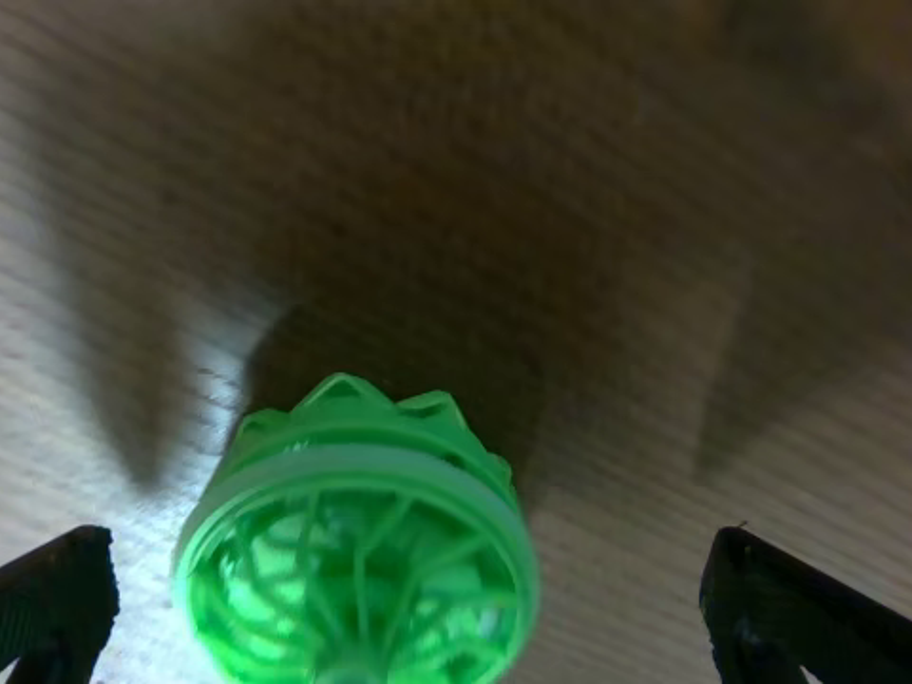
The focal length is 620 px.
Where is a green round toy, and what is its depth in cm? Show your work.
Pixel: (354, 570)
Opposite edges: (183, 529), (525, 529)
Apparent size = 525 - 183 = 342 px
Physical size ~ 4.7 cm
Distance from the camera = focal length * physical size / apparent size = 620 * 4.7 / 342 = 8.5 cm
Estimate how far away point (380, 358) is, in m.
0.098
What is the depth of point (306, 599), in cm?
8.3
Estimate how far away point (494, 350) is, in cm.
9.7
